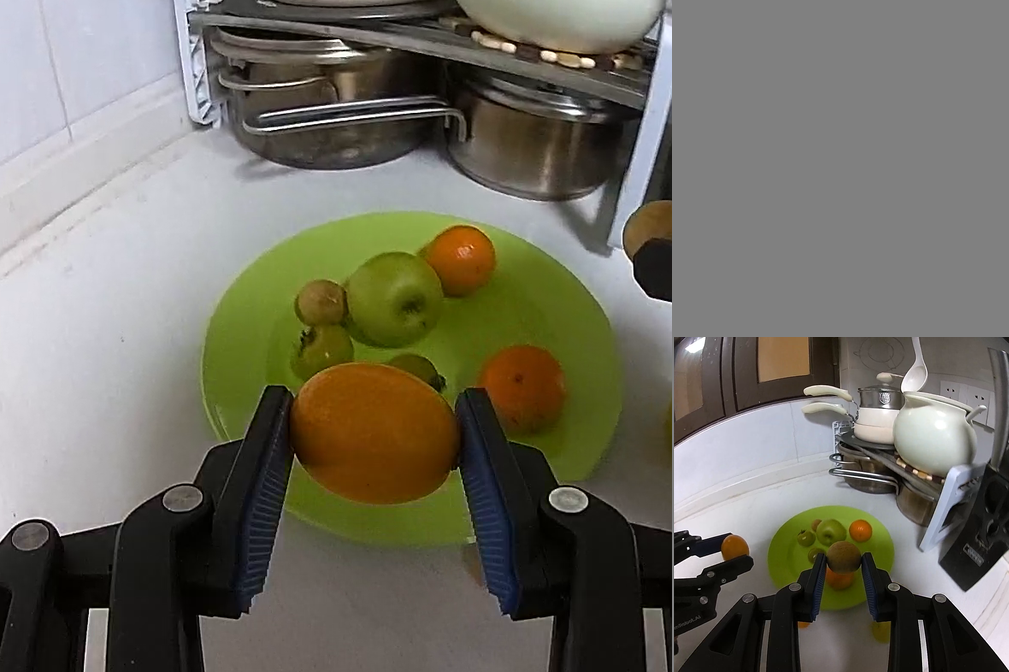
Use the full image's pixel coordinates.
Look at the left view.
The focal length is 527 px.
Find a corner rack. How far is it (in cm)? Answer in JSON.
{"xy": [424, 28], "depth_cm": 34.2}
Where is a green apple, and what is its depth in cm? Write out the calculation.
Location: (394, 299)
Opposite edges: (348, 305), (444, 296)
Size in pixels = √((444 - 348)² + (305 - 296)²) = 96 px
Physical size ≈ 5.0 cm
Distance = focal length · physical size / size in pixels = 527 · 5.0 / 96 = 27.4 cm
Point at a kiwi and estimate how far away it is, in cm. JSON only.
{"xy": [660, 225], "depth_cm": 15.1}
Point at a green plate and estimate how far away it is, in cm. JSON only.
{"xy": [585, 336], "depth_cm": 27.6}
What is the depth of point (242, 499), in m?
0.08
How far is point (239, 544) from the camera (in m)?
0.07
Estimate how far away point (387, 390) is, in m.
0.11
